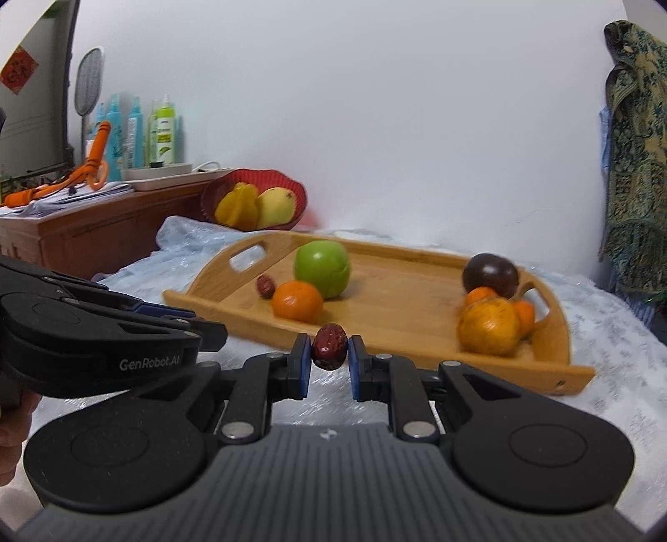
### Need depth of the spot at (216, 122) from the camera. Give it in cm.
73.9 cm

### Give me the range from the camera to the spot at (345, 402). Give it in cm.
19.2 cm

### I'm trying to tell which is farther from the camera, the spot at (101, 67) or the spot at (120, 488).
the spot at (101, 67)

### Distance from the spot at (553, 153) to the spot at (317, 21) (cm)?
62.9 cm

### Which is farther away in this picture, the spot at (540, 439) or the spot at (553, 153)?
the spot at (553, 153)

### How far is the spot at (317, 21) from where the picture was taken (cm)?
57.7 cm

